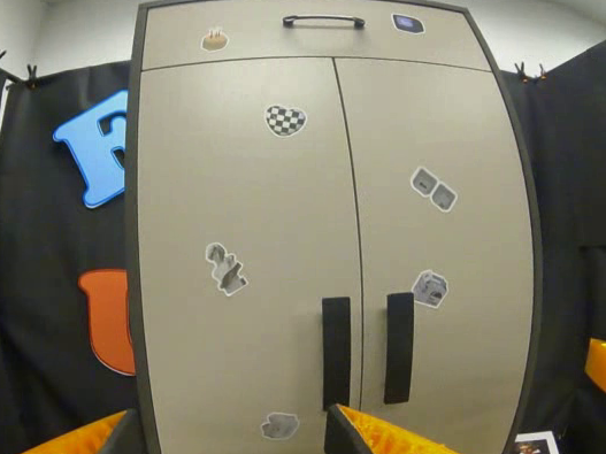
What's the distance to the point at (420,401) from the camera position (inches)?
16.4
What's the distance to the shoe cabinet near (328,272) from the camera position (inches)?
16.3
What's the distance to the point at (482,328) from the camera position (inches)?
16.6
